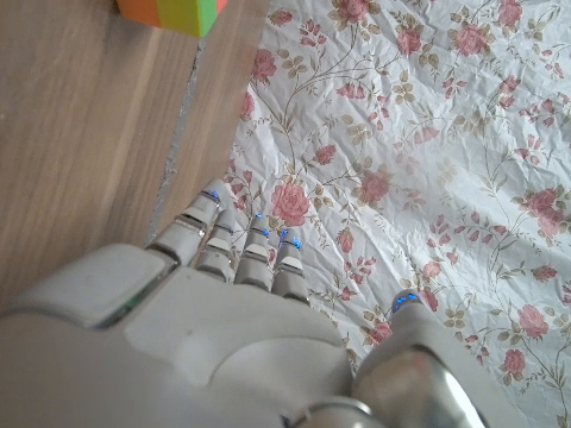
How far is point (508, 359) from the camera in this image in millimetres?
543

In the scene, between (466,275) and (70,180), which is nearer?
(70,180)

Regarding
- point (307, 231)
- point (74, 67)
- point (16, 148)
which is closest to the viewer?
point (16, 148)

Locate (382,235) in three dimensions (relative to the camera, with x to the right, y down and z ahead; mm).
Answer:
(196, 42, 545)

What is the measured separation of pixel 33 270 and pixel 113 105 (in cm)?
9.6

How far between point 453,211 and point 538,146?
0.687ft

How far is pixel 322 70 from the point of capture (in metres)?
0.545

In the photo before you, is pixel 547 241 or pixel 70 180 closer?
pixel 70 180

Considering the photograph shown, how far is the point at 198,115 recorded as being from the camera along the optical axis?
12.20 inches

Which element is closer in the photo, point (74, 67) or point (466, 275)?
point (74, 67)

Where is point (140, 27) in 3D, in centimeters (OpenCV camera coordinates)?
(-9.3, -11.0, 17.2)

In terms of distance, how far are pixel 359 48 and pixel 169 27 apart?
49.9cm

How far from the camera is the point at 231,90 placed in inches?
16.71

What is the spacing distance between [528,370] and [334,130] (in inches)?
23.64

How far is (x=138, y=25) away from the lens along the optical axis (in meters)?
0.169

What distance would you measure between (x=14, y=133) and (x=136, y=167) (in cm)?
9.6

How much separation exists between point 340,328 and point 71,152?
0.507 m

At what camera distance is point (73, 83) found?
0.131 meters

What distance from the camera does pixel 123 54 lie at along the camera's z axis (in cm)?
16.2

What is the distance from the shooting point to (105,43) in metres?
0.146

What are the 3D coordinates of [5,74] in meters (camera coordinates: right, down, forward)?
(-0.106, -0.049, 0.100)

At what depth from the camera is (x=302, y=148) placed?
1.800 feet

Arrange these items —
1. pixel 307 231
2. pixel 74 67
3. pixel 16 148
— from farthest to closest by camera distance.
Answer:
pixel 307 231 → pixel 74 67 → pixel 16 148
